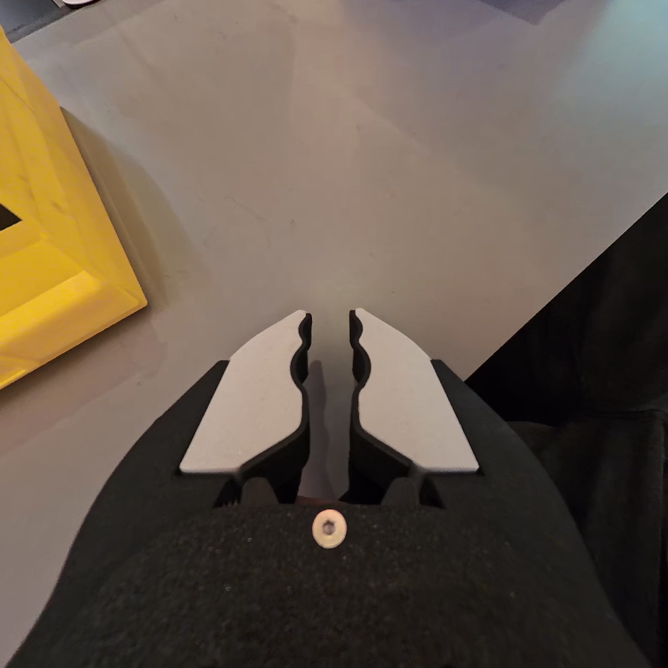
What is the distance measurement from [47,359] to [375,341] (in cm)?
18.6

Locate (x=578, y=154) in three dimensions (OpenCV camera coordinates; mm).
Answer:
(177, -129, 203)

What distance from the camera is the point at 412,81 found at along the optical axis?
24.2 centimetres

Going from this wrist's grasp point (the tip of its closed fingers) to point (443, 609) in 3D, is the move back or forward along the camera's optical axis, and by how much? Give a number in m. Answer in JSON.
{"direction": "back", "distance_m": 0.103}

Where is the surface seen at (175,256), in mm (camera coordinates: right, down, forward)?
(-115, -56, 204)

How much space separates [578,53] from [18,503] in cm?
51.2

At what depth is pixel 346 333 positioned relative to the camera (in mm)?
174

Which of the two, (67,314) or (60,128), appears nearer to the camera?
(67,314)

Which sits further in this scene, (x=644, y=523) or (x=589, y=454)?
(x=589, y=454)

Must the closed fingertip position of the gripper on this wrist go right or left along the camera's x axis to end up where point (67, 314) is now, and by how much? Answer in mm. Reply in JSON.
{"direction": "left", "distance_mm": 133}

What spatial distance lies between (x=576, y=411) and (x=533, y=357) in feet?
0.189

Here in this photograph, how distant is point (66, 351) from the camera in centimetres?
18.5

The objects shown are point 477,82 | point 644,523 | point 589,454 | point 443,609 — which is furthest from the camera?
point 477,82

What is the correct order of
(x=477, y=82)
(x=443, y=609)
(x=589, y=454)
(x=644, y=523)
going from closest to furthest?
(x=443, y=609) → (x=644, y=523) → (x=589, y=454) → (x=477, y=82)

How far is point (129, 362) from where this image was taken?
180mm

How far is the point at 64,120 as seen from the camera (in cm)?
25.4

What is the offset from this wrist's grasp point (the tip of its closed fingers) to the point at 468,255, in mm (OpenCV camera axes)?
(90, -42, 41)

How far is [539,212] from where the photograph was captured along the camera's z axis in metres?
0.190

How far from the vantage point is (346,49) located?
0.865 feet

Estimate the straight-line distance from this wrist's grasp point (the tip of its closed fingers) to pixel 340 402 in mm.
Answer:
53

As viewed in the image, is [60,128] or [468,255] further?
[60,128]

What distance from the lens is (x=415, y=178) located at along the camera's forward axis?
0.684 ft

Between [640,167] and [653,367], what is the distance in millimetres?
153

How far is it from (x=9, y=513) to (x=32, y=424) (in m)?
0.047

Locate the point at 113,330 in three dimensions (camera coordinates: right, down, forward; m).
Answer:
(-0.148, -0.002, 0.188)

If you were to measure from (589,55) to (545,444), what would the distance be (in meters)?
0.326

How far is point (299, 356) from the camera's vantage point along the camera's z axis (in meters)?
0.097
